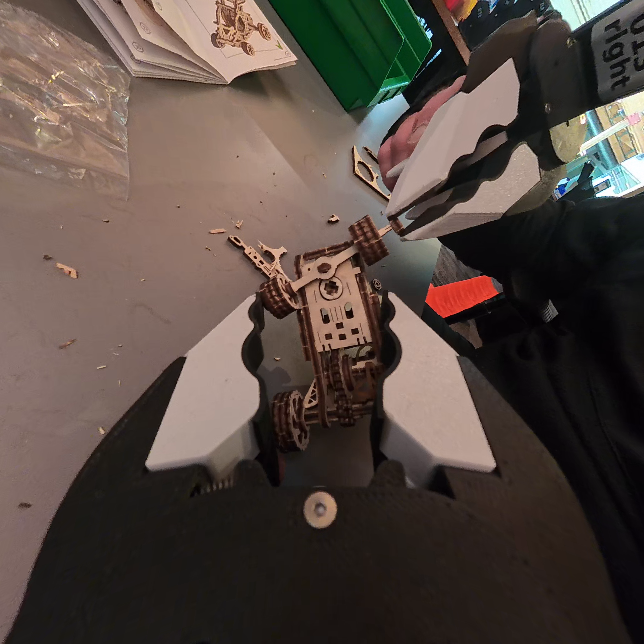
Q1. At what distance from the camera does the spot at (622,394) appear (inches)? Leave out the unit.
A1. 8.5

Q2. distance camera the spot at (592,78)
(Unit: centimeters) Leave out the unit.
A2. 15.9

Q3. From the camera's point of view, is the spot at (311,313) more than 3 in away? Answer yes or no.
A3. yes

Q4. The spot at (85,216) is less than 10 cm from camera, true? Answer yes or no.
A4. no

